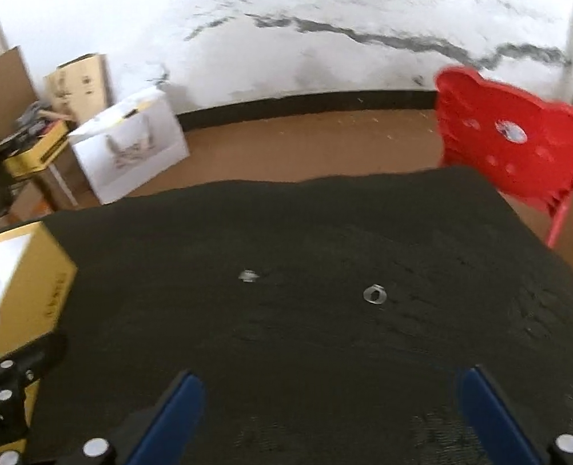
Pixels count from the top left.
In this photo, of point x=223, y=294 and point x=72, y=127, the more distant one is point x=72, y=127.
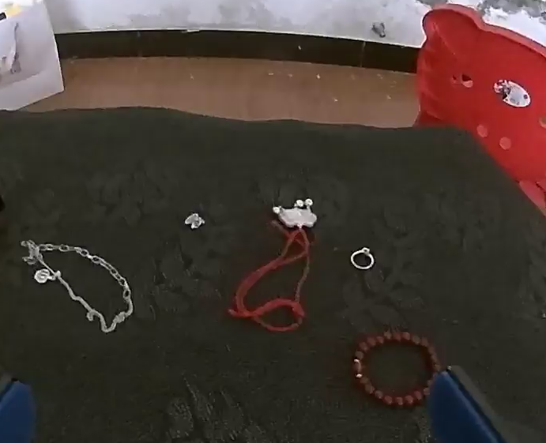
In this photo, of point x=353, y=439 and point x=160, y=275, the more distant one is point x=160, y=275.
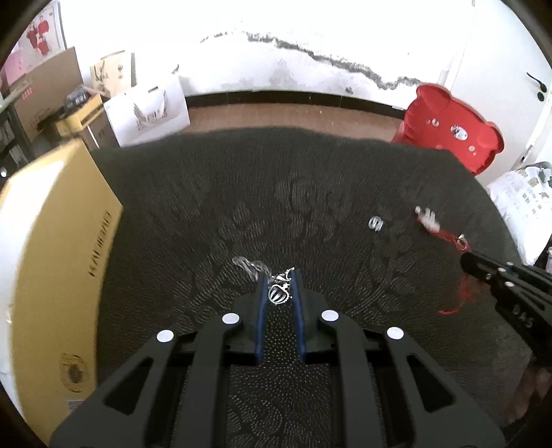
In this photo, of point x=355, y=212 and point x=247, y=316, the more distant one is point x=355, y=212.
